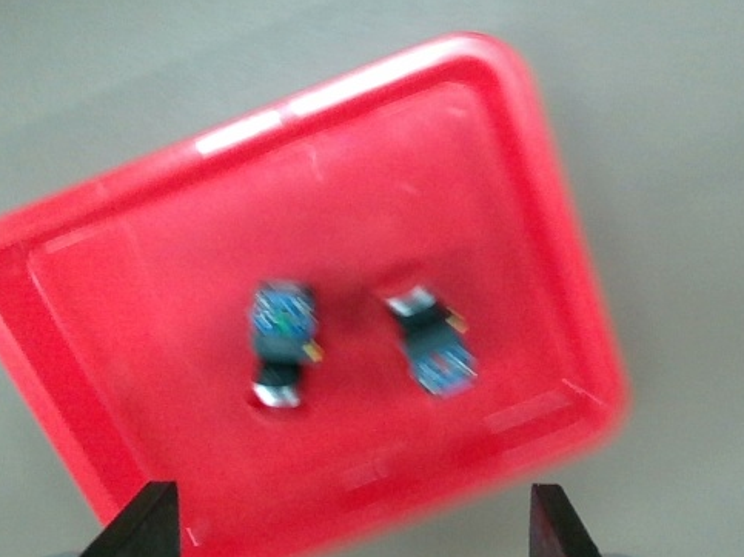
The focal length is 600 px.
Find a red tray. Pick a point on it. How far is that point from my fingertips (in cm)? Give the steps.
Where the fingertips would meet: at (357, 496), depth: about 16.4 cm
Red tray: at (405, 173), depth: about 36.7 cm
Forward = object depth - fingertip depth = 36.7 - 16.4 = 20.3 cm
Right of the fingertips: about 1.7 cm
Down from the fingertips: about -12.2 cm
Distance = sqrt(forward^2 + right^2 + down^2) = sqrt(20.3^2 + 1.7^2 + (-12.2)^2) = 23.7 cm
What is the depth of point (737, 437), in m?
0.433
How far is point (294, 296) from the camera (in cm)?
35.9
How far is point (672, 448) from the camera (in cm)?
43.2
